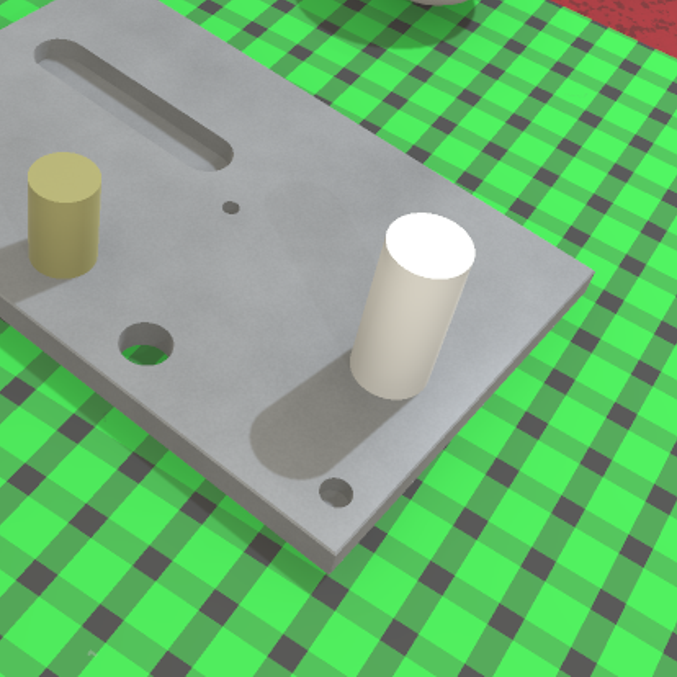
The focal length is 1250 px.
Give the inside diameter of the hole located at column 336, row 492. 0.8 cm
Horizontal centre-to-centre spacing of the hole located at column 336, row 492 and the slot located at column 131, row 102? 14.4 cm
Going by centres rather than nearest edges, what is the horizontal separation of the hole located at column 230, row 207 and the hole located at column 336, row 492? 9.5 cm
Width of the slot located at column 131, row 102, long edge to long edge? 1.6 cm
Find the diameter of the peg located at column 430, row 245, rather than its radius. 2.1 cm
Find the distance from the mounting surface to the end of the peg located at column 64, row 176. 2.8 cm
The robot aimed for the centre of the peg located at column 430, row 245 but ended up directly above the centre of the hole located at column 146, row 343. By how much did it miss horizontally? 6.2 cm
